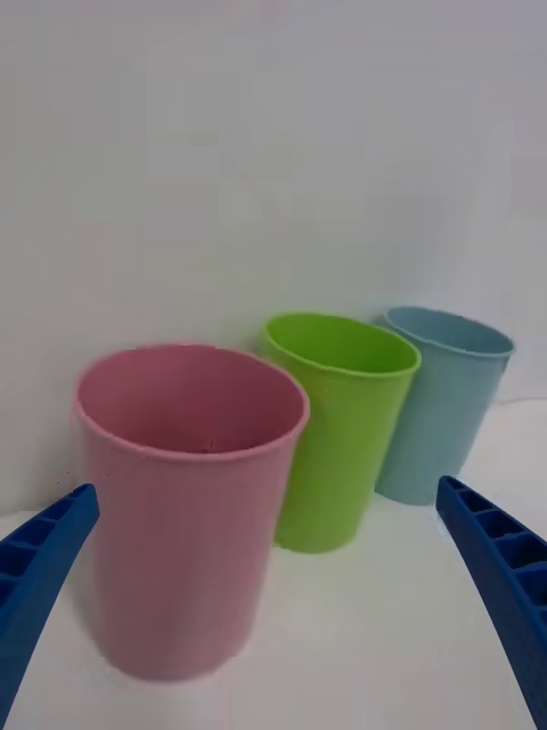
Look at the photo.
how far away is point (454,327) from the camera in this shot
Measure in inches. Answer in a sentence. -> The z-distance from the camera to point (454,327) is 24.7 in.
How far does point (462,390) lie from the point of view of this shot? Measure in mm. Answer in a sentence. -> From the viewpoint of this photo, point (462,390) is 511 mm away.
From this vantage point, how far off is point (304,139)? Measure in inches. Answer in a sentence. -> The distance from the camera to point (304,139) is 17.9 in.
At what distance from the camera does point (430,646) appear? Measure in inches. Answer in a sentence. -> The range from the camera to point (430,646) is 16.0 in.
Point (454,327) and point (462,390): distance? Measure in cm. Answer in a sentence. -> Measured in 3D, the distance from point (454,327) to point (462,390) is 14.7 cm.
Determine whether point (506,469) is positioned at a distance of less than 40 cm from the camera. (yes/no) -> No.
